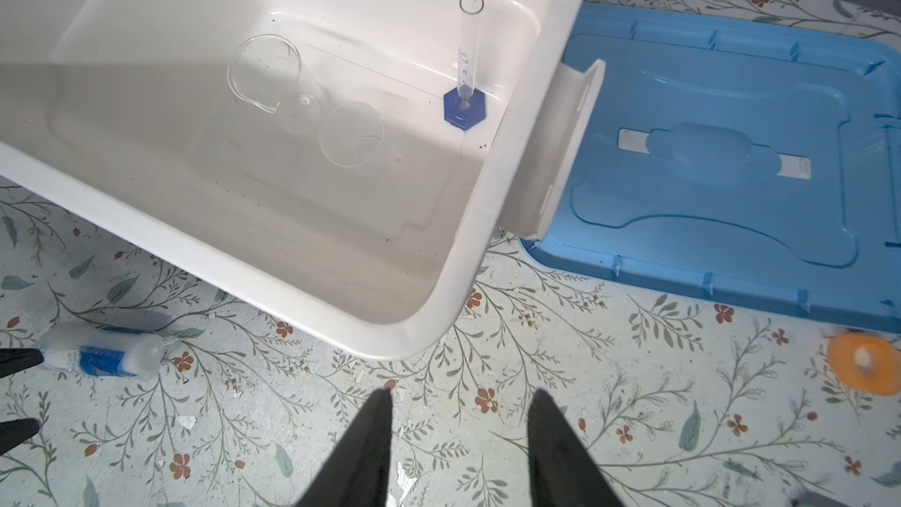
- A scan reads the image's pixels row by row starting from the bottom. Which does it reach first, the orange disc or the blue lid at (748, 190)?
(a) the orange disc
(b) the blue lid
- a
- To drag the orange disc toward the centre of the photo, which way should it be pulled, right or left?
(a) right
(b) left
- b
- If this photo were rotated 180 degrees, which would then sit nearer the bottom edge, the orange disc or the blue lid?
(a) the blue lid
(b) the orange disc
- a
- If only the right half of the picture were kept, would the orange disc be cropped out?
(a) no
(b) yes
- a
